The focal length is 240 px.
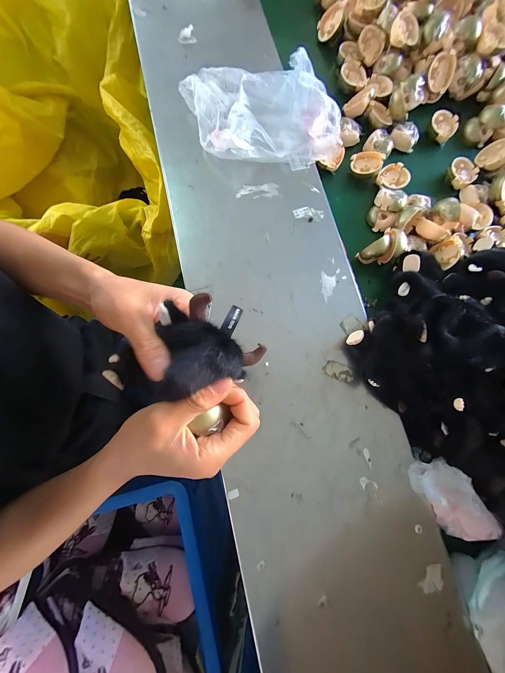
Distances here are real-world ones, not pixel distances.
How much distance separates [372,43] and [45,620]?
1.111m

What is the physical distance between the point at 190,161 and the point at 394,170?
1.104 ft

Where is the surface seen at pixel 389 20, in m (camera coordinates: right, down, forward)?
(0.239, -0.550, 0.411)

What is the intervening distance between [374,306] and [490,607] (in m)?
0.366

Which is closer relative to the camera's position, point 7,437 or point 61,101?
point 7,437

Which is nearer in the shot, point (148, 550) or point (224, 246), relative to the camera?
point (224, 246)

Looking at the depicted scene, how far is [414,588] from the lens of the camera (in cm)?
26.6

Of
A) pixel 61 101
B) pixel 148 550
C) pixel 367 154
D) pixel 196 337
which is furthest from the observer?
pixel 61 101

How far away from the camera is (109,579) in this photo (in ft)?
1.561

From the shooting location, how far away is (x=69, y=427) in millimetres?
341

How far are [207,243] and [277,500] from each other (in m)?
0.360

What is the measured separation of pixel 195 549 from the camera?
17.05 inches

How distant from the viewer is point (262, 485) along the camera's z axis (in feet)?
0.943

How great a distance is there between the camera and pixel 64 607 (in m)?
0.409

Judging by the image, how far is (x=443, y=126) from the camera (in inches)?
16.39

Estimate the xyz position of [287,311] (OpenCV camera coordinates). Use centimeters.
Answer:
(4.9, -3.5, 33.0)

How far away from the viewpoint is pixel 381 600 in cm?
25.8

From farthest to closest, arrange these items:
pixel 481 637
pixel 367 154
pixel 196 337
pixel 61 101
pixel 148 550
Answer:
pixel 61 101 → pixel 148 550 → pixel 367 154 → pixel 481 637 → pixel 196 337

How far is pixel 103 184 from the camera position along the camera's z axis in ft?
2.691

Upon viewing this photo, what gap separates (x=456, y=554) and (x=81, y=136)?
4.222 ft

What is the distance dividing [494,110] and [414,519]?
65.0 centimetres

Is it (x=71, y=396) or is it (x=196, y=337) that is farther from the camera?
(x=71, y=396)

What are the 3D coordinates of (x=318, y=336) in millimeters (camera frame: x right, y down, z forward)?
(91, 0, 325)
